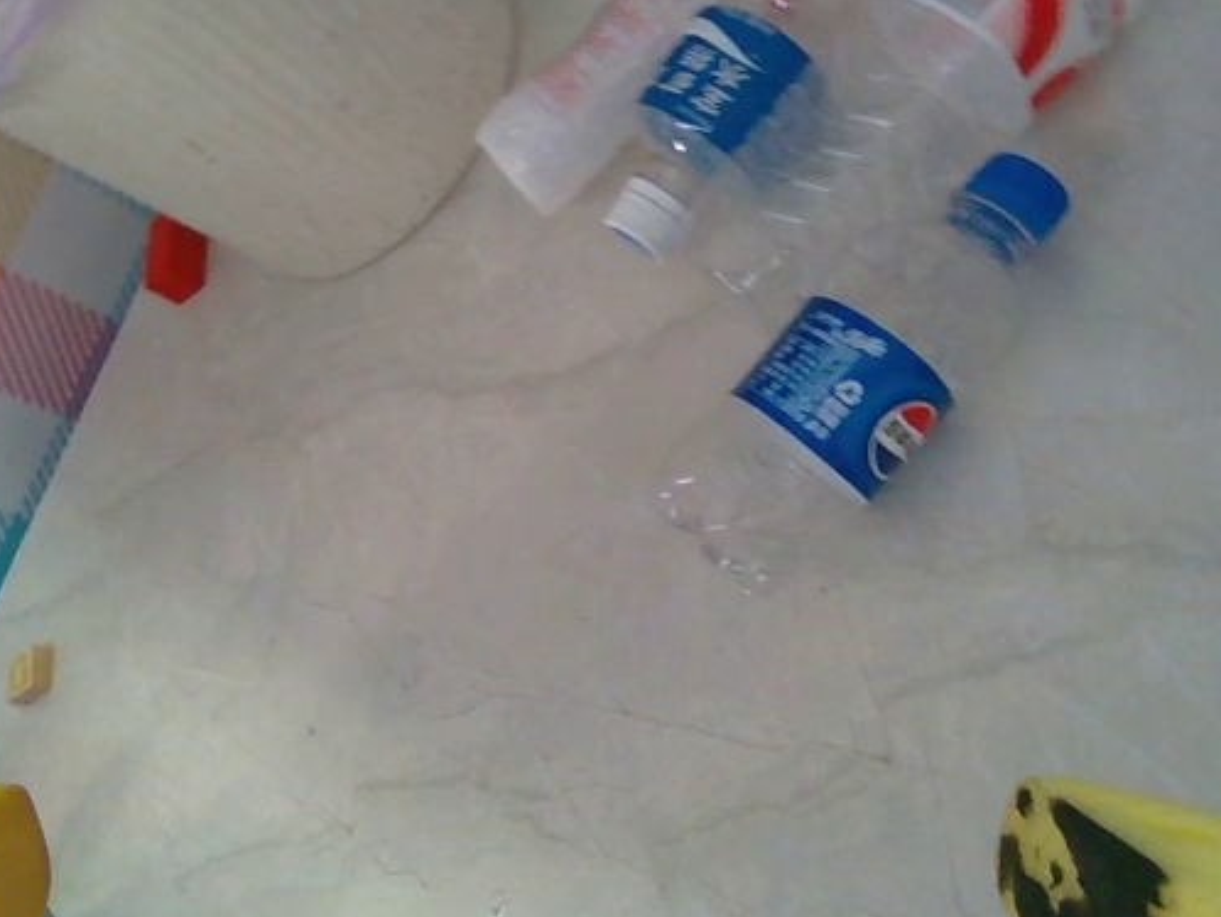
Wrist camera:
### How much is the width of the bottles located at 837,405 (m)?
Roughly 0.055 metres

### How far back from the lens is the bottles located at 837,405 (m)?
Roughly 0.287 metres

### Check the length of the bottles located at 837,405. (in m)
Roughly 0.158 metres

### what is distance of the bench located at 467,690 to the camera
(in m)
Roughly 0.410 metres

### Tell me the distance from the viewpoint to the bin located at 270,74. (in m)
Roughly 0.430 metres

